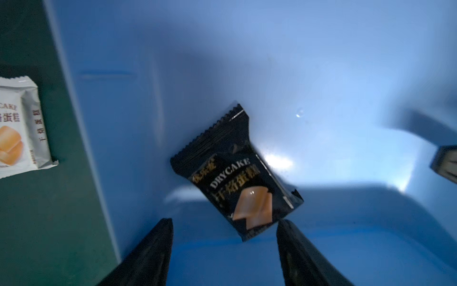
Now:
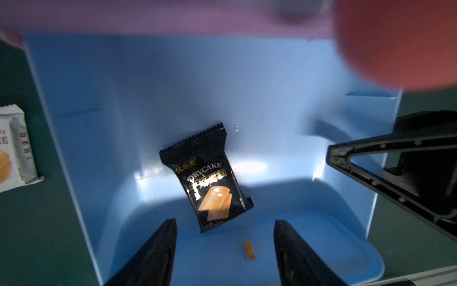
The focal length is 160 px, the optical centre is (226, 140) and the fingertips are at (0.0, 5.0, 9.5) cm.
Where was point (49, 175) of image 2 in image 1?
[64, 160]
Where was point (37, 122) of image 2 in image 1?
[52, 99]
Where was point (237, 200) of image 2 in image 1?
[280, 200]
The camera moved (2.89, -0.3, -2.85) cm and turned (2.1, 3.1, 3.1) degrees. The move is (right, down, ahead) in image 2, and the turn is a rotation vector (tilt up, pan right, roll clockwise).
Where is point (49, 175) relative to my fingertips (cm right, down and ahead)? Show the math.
Same point in image 1: (64, 160)
Lens distortion: small
Corrected for the turn = (64, 160) rotated by (-2.1, -3.1, -3.1) degrees = (46, 177)
Shift in x = 46 - 49 = -3 px, too small to triangulate
Estimated depth ≈ 18.0 cm
Right of the camera = (x - centre x) * depth / focal length = (49 - 226) * 18.0 / 160 = -19.9 cm
Down from the camera = (y - centre y) * depth / focal length = (175 - 140) * 18.0 / 160 = 3.9 cm
Offset = (right, down, depth) - fingertips = (-19.9, 3.9, 18.0) - (0.0, 5.0, 9.5) = (-19.9, -1.1, 8.5) cm
Between the fingers? no
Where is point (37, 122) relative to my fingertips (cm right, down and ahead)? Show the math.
Same point in image 1: (52, 99)
Lens distortion: small
Corrected for the turn = (52, 99) rotated by (-2.1, -3.1, -3.1) degrees = (31, 113)
Shift in y = 113 - 122 = -9 px, too small to triangulate
Estimated depth ≈ 16.9 cm
Right of the camera = (x - centre x) * depth / focal length = (37 - 226) * 16.9 / 160 = -20.0 cm
Down from the camera = (y - centre y) * depth / focal length = (122 - 140) * 16.9 / 160 = -1.9 cm
Offset = (right, down, depth) - fingertips = (-20.0, -1.9, 16.9) - (0.0, 5.0, 9.5) = (-20.0, -6.9, 7.4) cm
Between the fingers? no
